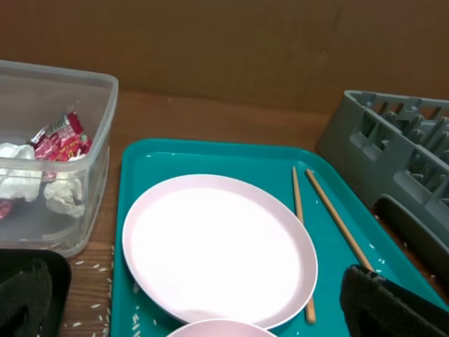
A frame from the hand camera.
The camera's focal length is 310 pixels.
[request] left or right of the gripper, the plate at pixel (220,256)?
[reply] I'm going with right.
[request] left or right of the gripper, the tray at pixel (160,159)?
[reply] I'm going with left.
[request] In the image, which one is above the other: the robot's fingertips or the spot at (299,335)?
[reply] In the image, the robot's fingertips are above the spot at (299,335).
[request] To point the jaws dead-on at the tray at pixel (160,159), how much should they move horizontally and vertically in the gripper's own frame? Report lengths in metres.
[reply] The gripper should go 0.051 metres left and 0.098 metres down.
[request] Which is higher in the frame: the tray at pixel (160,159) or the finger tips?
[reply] In the frame, the tray at pixel (160,159) appears higher than the finger tips.
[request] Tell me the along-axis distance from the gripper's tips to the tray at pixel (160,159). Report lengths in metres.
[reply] 0.308 metres along the approach axis.
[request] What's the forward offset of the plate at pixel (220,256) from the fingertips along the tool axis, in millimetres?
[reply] 159 millimetres forward.
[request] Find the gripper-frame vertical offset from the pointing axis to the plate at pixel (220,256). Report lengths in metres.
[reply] The gripper should go 0.135 metres down.
